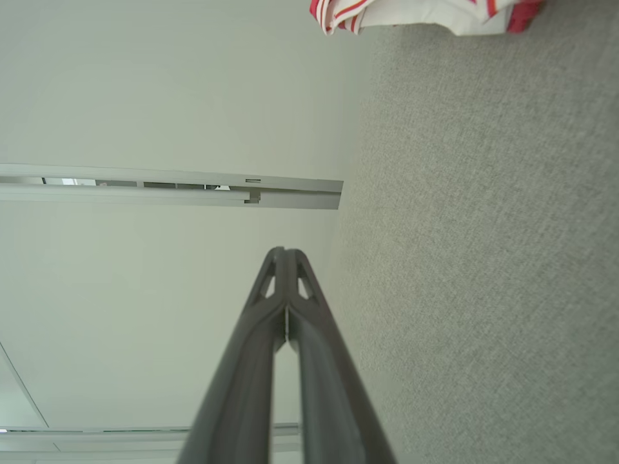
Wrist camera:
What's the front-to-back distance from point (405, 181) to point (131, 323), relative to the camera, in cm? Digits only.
50.3
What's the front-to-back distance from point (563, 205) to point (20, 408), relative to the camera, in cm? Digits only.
77.7
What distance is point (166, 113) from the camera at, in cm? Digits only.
55.1
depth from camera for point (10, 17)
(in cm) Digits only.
44.1
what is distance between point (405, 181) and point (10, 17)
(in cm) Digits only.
66.0
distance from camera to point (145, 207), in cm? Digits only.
62.4
